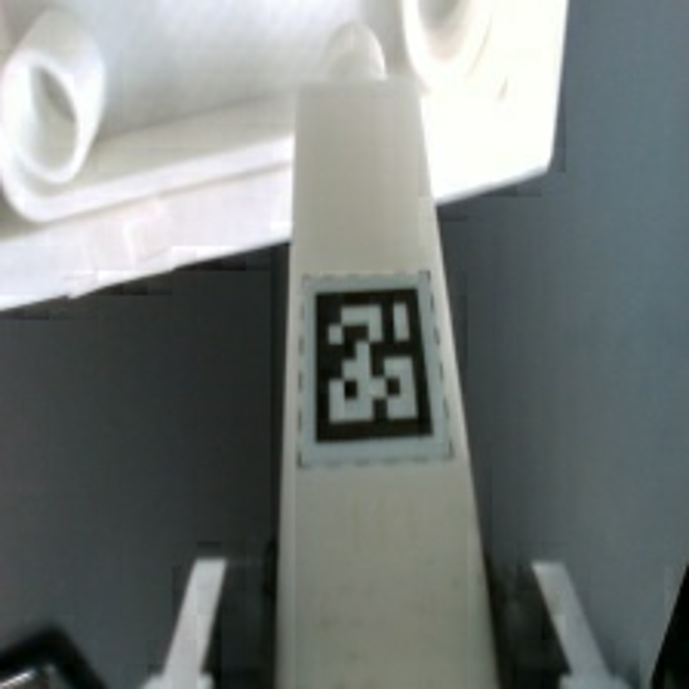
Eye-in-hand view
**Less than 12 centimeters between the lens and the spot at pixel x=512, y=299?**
no

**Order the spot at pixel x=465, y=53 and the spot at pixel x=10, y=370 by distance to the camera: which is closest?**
spot at pixel x=465, y=53

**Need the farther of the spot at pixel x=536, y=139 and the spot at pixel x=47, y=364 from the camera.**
spot at pixel x=47, y=364

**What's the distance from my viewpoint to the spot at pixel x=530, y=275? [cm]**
27.1

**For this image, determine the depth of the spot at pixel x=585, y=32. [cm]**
22.5

